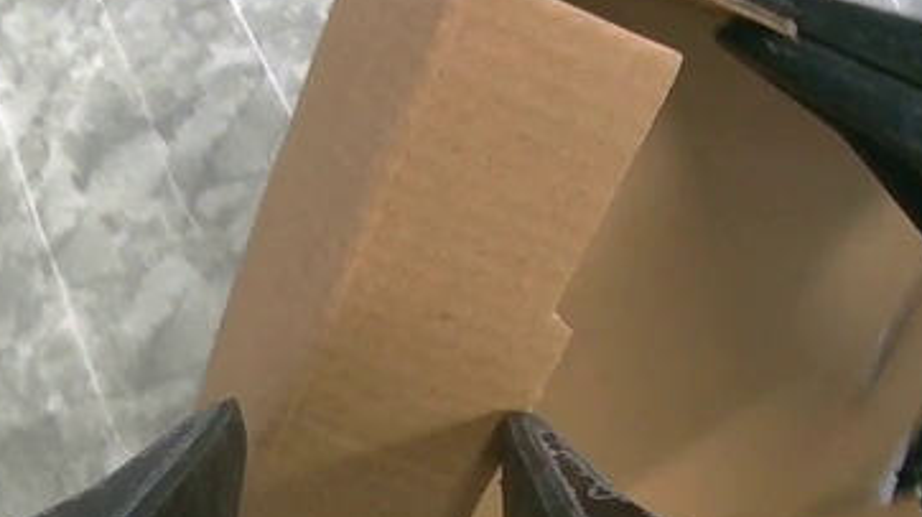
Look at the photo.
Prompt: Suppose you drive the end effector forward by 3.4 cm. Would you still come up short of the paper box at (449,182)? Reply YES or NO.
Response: NO

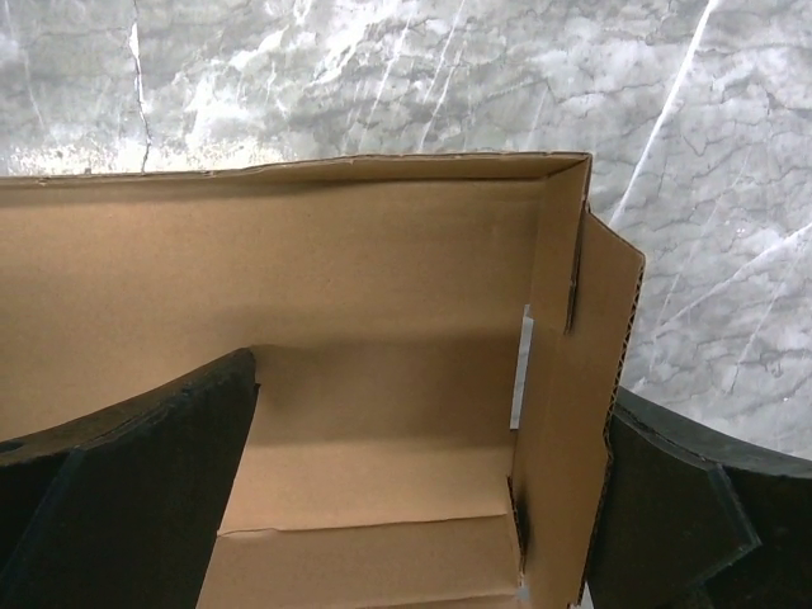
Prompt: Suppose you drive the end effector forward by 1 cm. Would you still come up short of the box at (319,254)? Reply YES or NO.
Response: YES

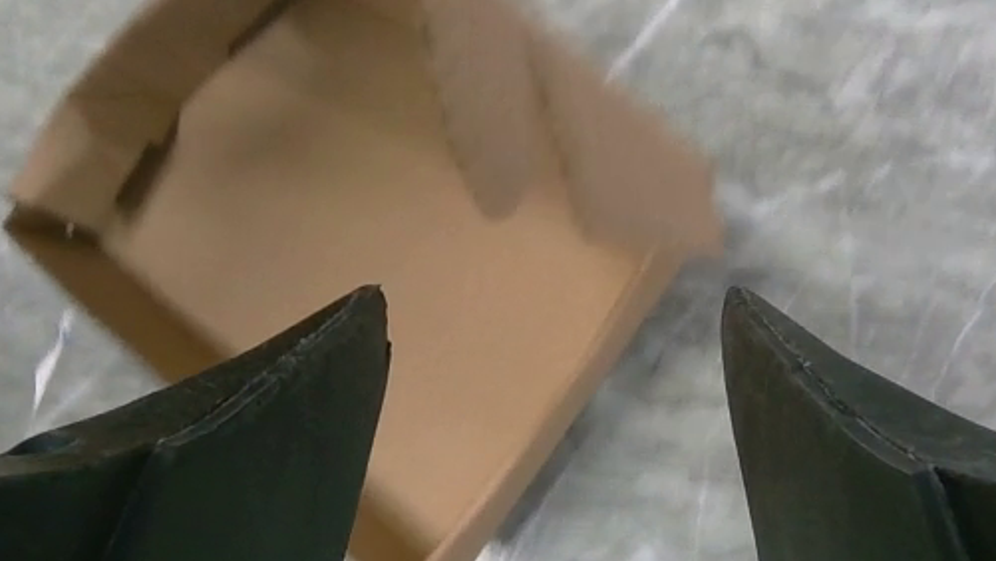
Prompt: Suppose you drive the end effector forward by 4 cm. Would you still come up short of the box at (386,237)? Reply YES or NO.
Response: YES

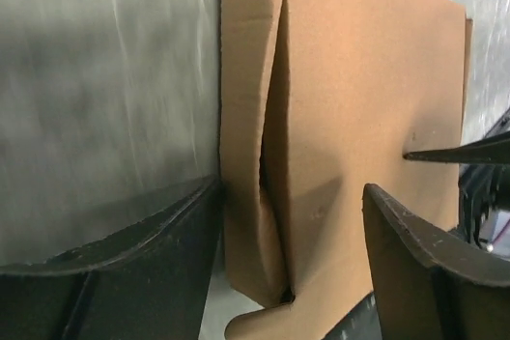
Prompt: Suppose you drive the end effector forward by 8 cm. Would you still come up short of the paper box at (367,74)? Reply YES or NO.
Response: NO

